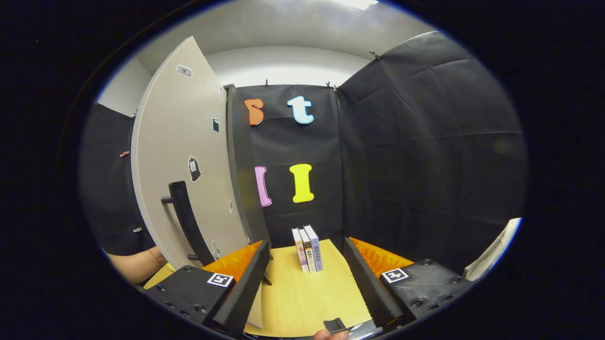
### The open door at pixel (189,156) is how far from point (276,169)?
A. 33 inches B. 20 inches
A

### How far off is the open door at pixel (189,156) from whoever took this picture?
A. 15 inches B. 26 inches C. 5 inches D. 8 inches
D

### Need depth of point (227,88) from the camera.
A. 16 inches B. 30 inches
A

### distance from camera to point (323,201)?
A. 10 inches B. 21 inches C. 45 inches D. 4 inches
C

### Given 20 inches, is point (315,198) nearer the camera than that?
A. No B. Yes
A

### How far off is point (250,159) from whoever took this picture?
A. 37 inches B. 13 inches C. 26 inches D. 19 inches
C

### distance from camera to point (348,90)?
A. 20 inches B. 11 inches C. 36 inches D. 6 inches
C

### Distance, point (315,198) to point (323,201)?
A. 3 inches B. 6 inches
A

